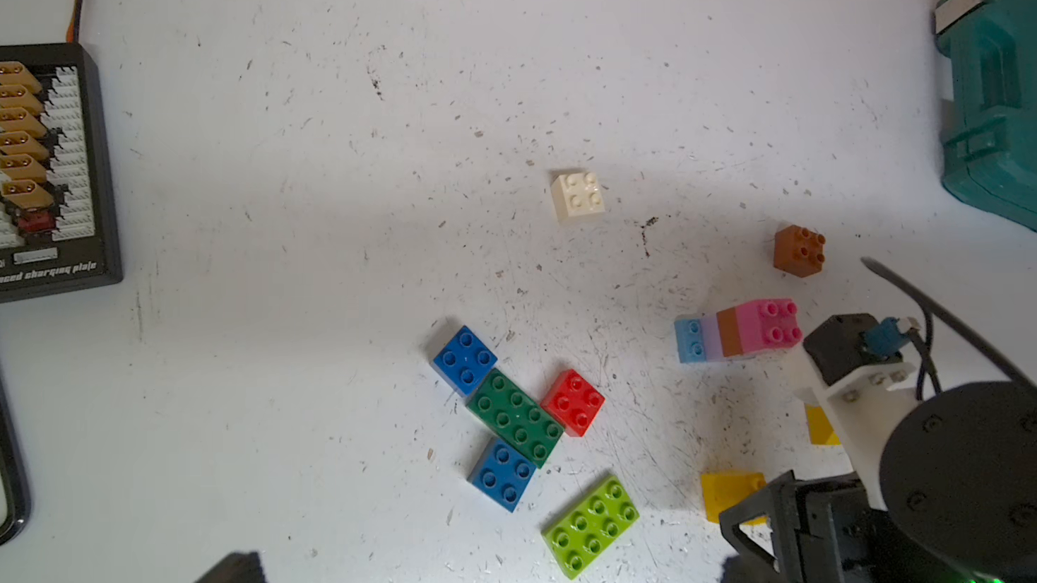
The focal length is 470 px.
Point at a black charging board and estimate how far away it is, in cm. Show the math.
Pixel: (16, 263)
Edges: (18, 45), (45, 295)
Size in pixels = √((45 − 18)² + (295 − 45)²) = 251 px
Real size ≈ 14.7 cm
Distance = focal length × real size ÷ size in pixels = 470 × 14.7 ÷ 251 = 27.5 cm
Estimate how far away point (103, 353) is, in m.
0.277
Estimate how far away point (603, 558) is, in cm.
32.0
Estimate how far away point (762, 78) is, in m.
0.454
